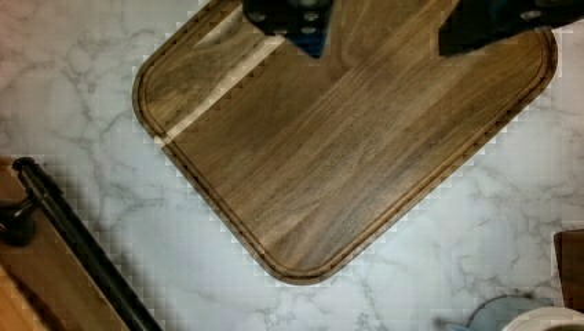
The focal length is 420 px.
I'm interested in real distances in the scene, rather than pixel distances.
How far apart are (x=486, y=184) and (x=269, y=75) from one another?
0.26 m

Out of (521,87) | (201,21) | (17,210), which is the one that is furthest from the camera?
(201,21)

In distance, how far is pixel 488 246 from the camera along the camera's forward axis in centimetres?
44.0

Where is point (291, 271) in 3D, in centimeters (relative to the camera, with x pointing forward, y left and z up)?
(44.0, 0.7, -11.4)

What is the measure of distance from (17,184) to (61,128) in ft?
0.28

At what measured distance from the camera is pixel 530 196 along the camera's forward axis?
0.44 m

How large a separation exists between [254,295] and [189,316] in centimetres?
7.4

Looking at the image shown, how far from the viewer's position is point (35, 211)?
1.347 ft

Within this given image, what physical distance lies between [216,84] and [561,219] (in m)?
0.39

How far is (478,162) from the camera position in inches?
17.51

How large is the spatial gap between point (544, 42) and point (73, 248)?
504 mm

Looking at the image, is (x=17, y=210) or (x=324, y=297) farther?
(x=324, y=297)

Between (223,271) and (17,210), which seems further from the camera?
(223,271)

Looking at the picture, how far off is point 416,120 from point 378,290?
18.1 centimetres

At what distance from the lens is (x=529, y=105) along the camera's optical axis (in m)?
0.44

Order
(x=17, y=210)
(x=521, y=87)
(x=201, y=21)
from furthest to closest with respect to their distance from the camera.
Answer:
(x=201, y=21) > (x=521, y=87) > (x=17, y=210)

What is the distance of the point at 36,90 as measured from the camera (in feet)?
1.64

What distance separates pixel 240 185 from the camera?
1.484 ft

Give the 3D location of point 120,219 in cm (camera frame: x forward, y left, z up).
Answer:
(47.4, 19.8, -6.6)

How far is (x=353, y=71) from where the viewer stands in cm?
45.2

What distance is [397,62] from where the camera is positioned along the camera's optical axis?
45.0cm

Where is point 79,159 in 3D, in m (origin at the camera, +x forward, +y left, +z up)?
(0.486, 0.250, 0.002)

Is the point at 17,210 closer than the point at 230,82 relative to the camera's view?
Yes
